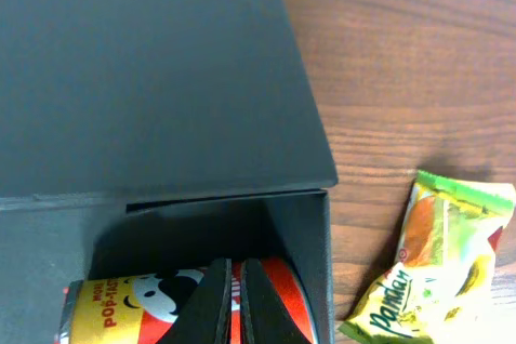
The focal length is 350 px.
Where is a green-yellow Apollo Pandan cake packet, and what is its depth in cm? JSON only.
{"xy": [422, 303], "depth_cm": 20.9}
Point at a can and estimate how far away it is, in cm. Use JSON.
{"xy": [121, 309], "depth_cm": 13.5}
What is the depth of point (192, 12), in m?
0.15
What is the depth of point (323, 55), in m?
0.23
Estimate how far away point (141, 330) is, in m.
0.13
